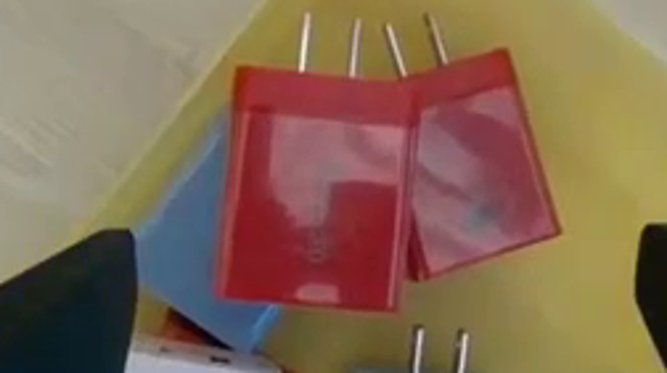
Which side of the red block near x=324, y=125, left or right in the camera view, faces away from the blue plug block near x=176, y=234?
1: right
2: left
1
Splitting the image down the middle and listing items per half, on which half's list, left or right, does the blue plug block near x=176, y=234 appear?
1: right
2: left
2
